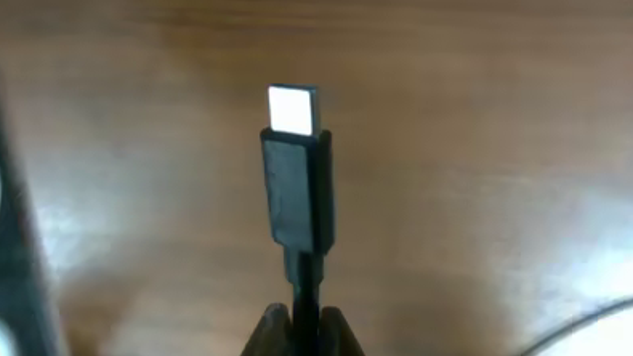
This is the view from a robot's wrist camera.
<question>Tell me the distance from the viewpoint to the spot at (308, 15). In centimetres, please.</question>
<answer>I'd say 36.2 centimetres.</answer>
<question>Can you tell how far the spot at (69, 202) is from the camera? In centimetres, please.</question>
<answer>The camera is 45.4 centimetres from the spot at (69, 202).</answer>
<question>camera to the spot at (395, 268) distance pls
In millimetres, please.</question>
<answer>I'd estimate 409 millimetres.</answer>
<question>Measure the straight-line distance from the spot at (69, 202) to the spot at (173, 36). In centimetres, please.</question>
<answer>I'd say 18.1 centimetres.</answer>
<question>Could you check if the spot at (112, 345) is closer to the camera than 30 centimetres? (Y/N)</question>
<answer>N.</answer>
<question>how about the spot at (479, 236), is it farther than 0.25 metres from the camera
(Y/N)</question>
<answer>Y.</answer>
